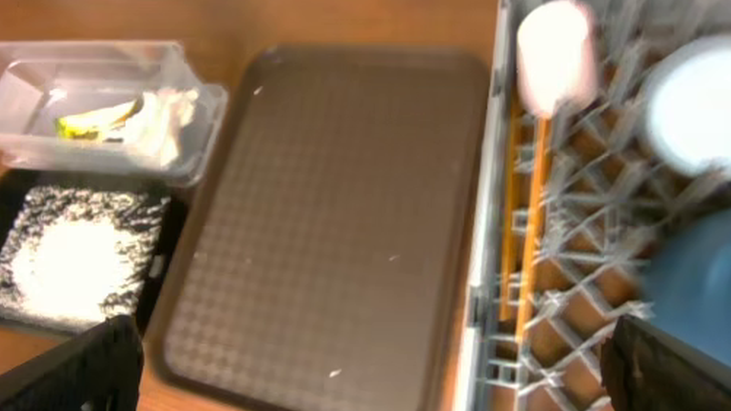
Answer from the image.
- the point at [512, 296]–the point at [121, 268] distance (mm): 431
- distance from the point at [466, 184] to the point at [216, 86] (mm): 343
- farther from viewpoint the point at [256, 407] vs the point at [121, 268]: point at [121, 268]
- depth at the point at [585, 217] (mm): 426
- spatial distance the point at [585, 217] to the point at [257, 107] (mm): 389
